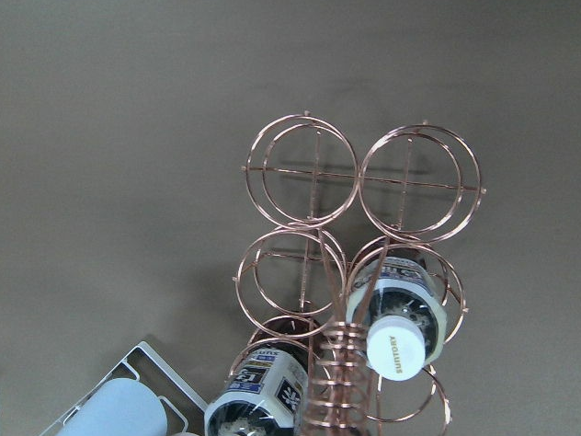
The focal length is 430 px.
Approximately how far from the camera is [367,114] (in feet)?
1.433

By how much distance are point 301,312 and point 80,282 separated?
24.9 centimetres

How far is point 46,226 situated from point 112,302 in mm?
113

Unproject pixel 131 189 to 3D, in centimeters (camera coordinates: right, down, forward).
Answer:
(-17.4, -3.1, 46.6)

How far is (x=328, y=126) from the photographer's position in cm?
43.5

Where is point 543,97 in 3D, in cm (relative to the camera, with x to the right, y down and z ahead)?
(24.9, -11.9, 41.9)

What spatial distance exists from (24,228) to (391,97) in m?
0.426

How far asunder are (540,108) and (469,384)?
0.289 metres

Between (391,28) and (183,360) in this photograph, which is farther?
(183,360)

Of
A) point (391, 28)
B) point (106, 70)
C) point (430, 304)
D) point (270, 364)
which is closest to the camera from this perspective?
point (430, 304)

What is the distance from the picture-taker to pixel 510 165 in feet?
1.399

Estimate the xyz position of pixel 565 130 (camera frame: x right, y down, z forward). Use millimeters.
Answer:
(270, -86, 419)

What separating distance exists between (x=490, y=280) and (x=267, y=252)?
23.0 cm

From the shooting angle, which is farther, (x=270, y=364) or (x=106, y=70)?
(x=106, y=70)

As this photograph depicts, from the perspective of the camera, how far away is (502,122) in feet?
1.393

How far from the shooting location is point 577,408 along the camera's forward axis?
0.435 m

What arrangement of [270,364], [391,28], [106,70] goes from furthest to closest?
[106,70] > [391,28] > [270,364]

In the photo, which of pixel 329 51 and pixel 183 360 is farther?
pixel 183 360

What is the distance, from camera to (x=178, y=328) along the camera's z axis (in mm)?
471

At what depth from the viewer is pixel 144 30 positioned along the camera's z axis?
45.3 cm

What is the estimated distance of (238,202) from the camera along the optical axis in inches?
17.95

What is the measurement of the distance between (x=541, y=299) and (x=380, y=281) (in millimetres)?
232

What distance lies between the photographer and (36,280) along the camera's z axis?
48.4cm
